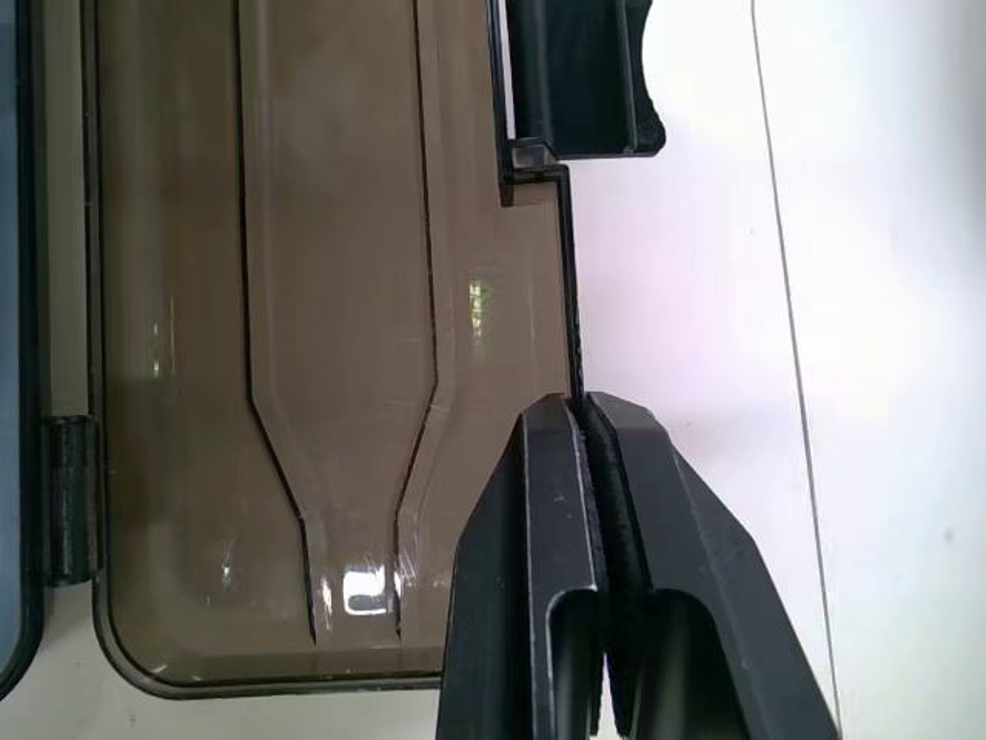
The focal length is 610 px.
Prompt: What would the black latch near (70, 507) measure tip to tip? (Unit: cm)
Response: Roughly 3.4 cm at its longest.

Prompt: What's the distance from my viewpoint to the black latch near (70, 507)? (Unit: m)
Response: 0.122 m, roughly.

